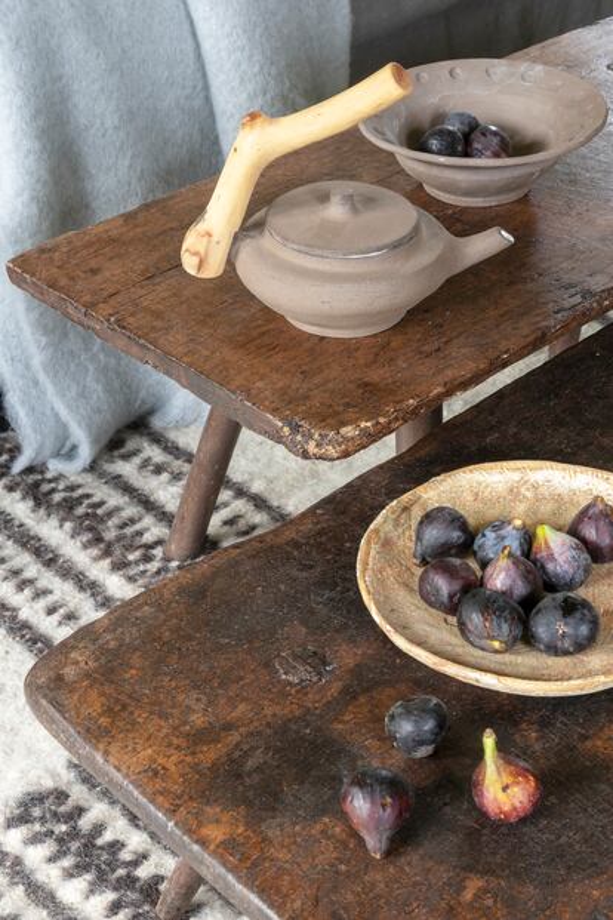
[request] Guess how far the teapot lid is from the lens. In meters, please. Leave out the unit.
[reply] 1.81
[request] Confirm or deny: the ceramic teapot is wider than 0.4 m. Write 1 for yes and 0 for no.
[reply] 0
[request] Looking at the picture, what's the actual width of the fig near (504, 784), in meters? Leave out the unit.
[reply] 0.04
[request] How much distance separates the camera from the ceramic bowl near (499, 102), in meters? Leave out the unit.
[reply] 2.09
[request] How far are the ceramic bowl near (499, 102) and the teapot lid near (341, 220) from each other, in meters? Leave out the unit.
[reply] 0.36
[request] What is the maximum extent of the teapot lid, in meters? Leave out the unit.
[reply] 0.13
